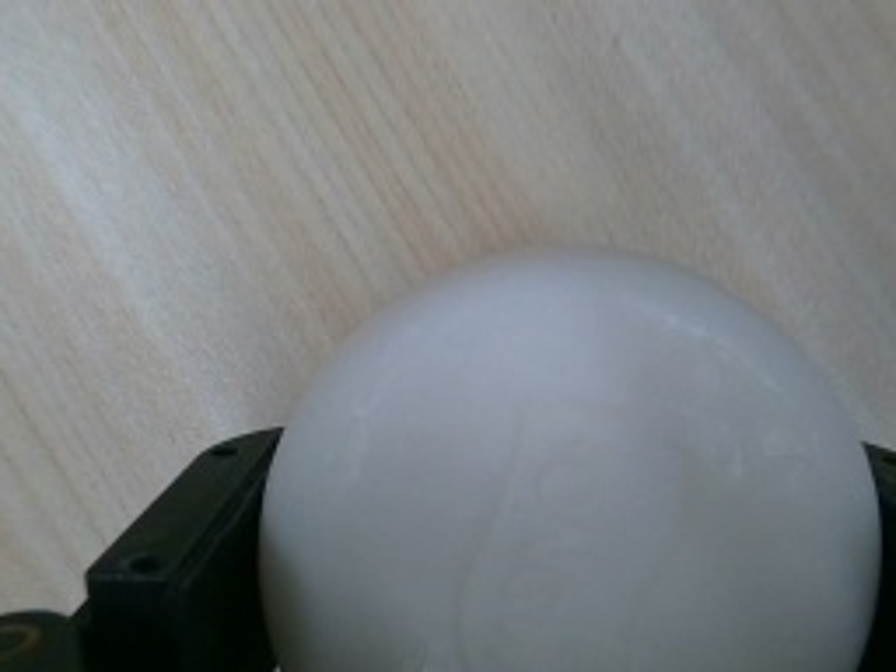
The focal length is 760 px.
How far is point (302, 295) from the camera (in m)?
0.113
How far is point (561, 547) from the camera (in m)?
0.068
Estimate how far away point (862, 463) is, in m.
0.076
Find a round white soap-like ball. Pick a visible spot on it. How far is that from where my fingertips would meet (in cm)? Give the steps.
Where the fingertips would meet: pixel (531, 463), depth ~ 11.2 cm
Round white soap-like ball: pixel (572, 519), depth ~ 6.8 cm
Forward = object depth - fingertip depth = 6.8 - 11.2 = -4.4 cm
Right of the fingertips ~ 0.0 cm
Down from the fingertips ~ 0.2 cm
Distance = sqrt(forward**2 + right**2 + down**2) = sqrt((-4.4)**2 + 0.0**2 + 0.2**2) = 4.4 cm
